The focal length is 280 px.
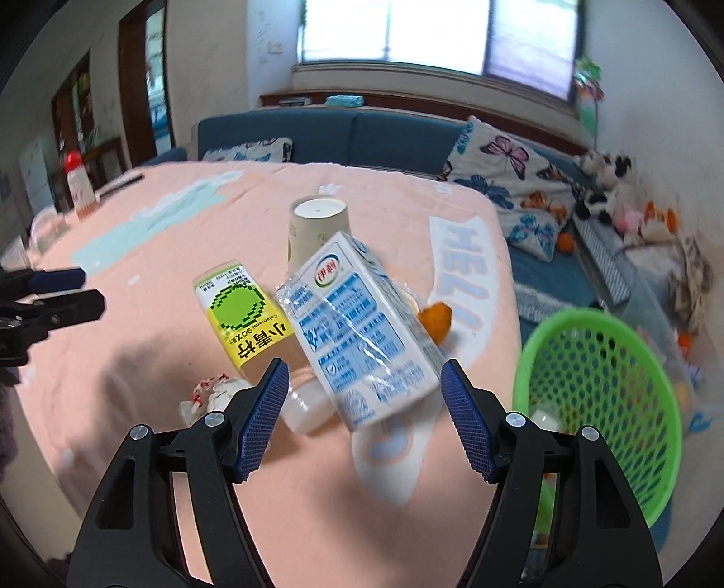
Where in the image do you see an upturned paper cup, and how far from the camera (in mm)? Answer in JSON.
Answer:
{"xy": [317, 231], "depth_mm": 230}

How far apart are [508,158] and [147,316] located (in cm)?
120.5

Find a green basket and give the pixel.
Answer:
[597,407]

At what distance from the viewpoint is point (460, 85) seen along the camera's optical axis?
1367 millimetres

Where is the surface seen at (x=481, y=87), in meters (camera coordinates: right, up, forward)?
(0.754, 1.325, 1.329)

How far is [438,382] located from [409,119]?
123.8 cm

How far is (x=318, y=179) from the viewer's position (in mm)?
495

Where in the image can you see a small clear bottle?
(308, 405)

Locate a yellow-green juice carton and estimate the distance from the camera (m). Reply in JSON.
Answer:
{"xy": [247, 317], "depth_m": 0.191}

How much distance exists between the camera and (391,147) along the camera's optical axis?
1.139 metres

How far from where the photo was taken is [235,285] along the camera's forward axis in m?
0.215

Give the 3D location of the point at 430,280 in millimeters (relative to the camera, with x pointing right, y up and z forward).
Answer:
(72, 12, 302)

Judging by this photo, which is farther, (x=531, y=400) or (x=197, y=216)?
(x=197, y=216)

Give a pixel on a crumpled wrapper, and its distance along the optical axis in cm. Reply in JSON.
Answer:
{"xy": [213, 394], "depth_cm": 14.2}

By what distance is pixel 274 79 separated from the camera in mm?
1423

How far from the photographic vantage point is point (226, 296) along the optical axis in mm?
205

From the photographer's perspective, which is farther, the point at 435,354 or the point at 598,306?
the point at 598,306

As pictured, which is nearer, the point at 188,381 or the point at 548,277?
the point at 188,381

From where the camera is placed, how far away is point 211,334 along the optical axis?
0.229 m

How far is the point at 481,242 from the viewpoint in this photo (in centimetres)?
36.6

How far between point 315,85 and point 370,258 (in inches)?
82.68

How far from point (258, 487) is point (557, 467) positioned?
17.2cm
